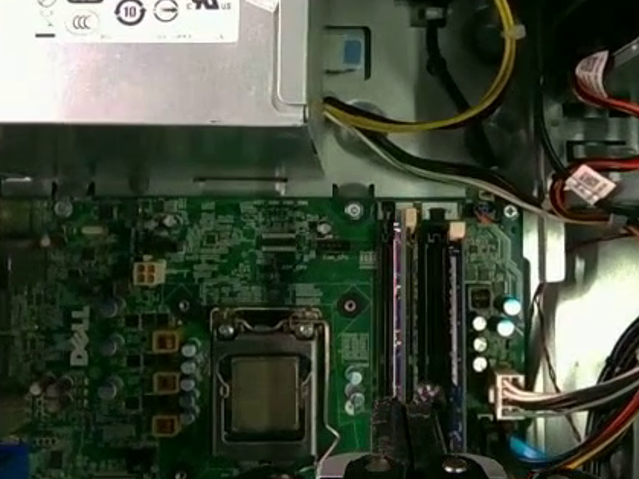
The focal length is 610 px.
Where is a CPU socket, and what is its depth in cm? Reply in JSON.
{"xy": [269, 353], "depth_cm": 26.8}
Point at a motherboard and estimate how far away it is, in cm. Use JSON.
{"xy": [191, 342], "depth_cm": 26.6}
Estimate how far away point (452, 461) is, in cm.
11.0
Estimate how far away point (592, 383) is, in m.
0.29
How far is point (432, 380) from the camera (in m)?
0.27
